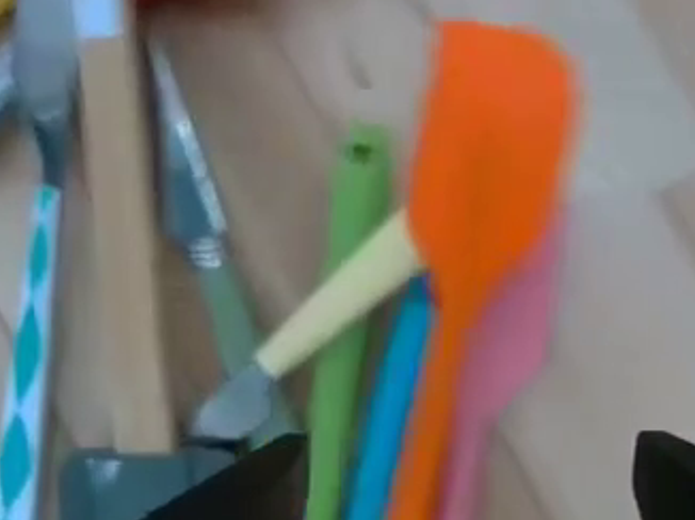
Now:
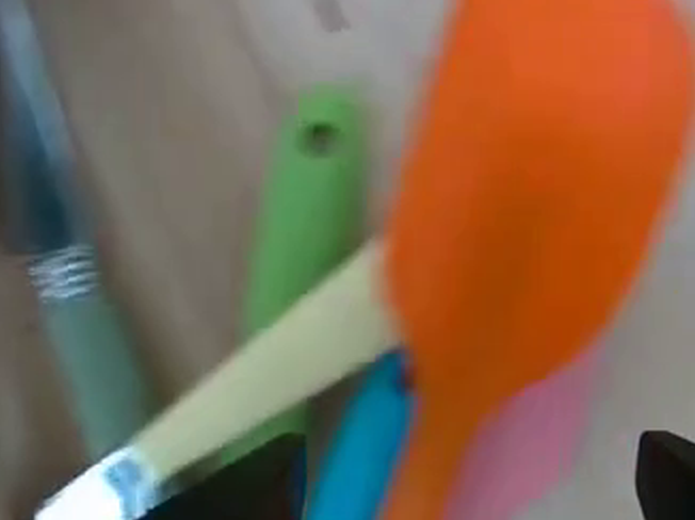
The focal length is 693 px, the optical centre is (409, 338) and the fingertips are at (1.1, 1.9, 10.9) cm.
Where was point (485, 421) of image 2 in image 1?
[480, 306]
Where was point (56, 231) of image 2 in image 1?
[202, 222]
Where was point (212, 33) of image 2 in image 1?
[289, 97]
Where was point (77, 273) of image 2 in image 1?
[216, 250]
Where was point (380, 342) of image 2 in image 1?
[411, 264]
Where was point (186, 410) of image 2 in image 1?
[288, 330]
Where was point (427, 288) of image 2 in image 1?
[435, 230]
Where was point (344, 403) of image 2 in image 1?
[392, 315]
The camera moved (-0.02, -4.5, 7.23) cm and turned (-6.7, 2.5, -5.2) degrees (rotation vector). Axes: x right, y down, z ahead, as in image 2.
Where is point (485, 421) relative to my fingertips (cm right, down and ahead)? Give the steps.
Same point in image 1: (480, 306)
Lens distortion: small
Corrected for the turn = (480, 306) rotated by (6.7, -2.5, 5.2) degrees = (457, 230)
Shift in y = 230 - 421 = -191 px
Pixels from centre = 230 - 338 = -108 px
Depth = (focal length × move down - pixels from centre × move ahead) / shift = (693 × (-4.5) - (-108) × 7.23) / (-191) = (-3118.5 - (-780.84)) / (-191) = -2337.66 / (-191) = 12.2 cm
Right of the camera = (x - centre x) × depth / focal length = (485 - 409) × 12.2 / 693 = 1.3 cm
Down from the camera = (y - centre y) × depth / focal length = (421 - 338) × 12.2 / 693 = 1.5 cm
Offset = (right, down, depth) - fingertips = (1.3, 1.5, 12.2) - (1.1, 1.9, 10.9) = (0.2, -0.4, 1.3) cm
Between the fingers? maybe
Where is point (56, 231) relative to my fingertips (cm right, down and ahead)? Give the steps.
Same point in image 1: (202, 222)
Lens distortion: small
Corrected for the turn = (202, 222) rotated by (6.7, -2.5, 5.2) degrees = (178, 114)
Shift in x = 178 - 56 = 122 px
Pixels from centre = 178 - 409 = -231 px
Depth = (focal length × move right - pixels from centre × move ahead) / shift = (693 × (-0.02) - (-231) × 7.23) / 122 = (-13.86 - (-1670.13)) / 122 = 1656.27 / 122 = 13.6 cm
Right of the camera = (x - centre x) × depth / focal length = (56 - 409) × 13.6 / 693 = -6.9 cm
Down from the camera = (y - centre y) × depth / focal length = (231 - 338) × 13.6 / 693 = -2.1 cm
Offset = (right, down, depth) - fingertips = (-6.9, -2.1, 13.6) - (1.1, 1.9, 10.9) = (-8.0, -4.0, 2.7) cm
Between the fingers? no
